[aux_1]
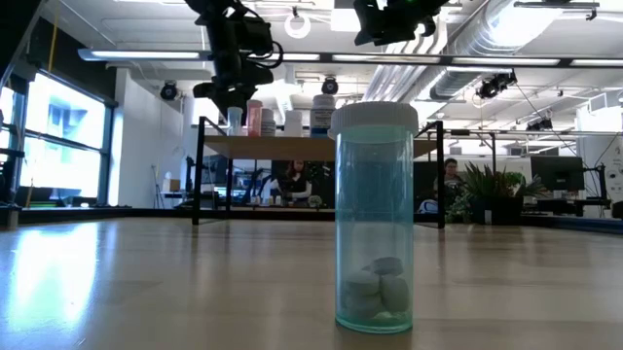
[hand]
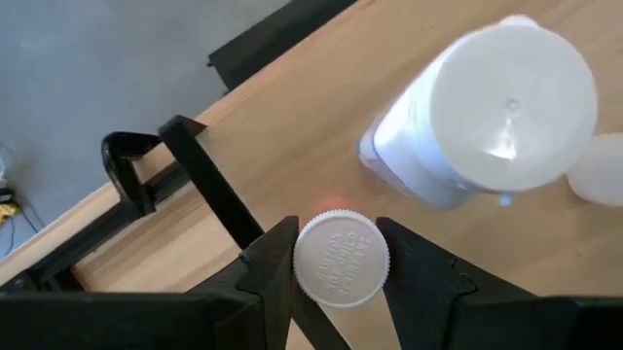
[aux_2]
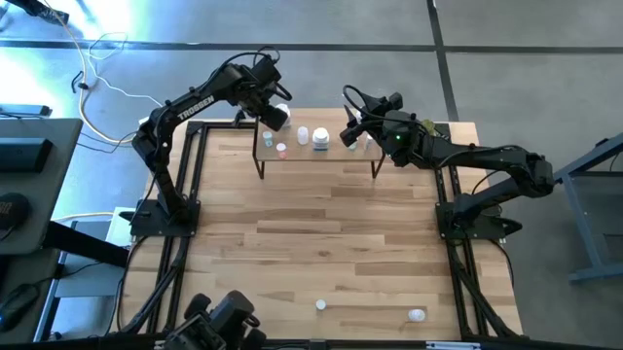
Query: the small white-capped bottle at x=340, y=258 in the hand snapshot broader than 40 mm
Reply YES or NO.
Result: NO
